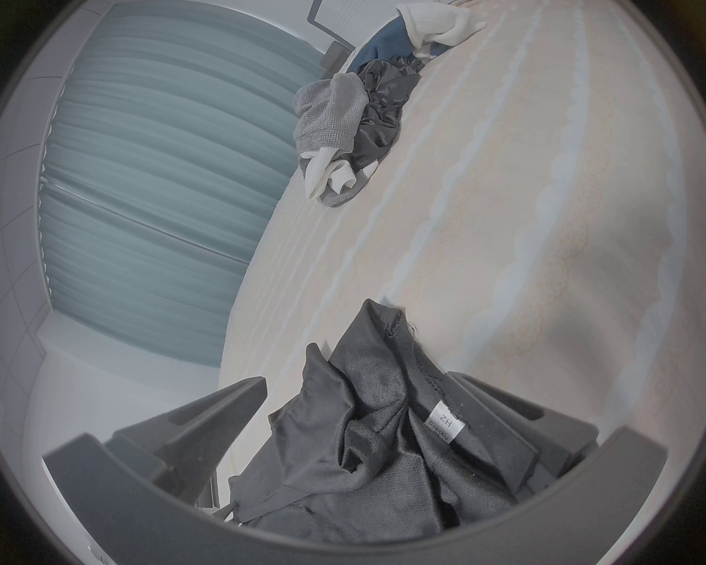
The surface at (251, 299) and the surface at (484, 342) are 739 millimeters apart.
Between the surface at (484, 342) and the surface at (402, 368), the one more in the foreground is the surface at (484, 342).
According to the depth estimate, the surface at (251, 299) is 675 millimeters from the camera.
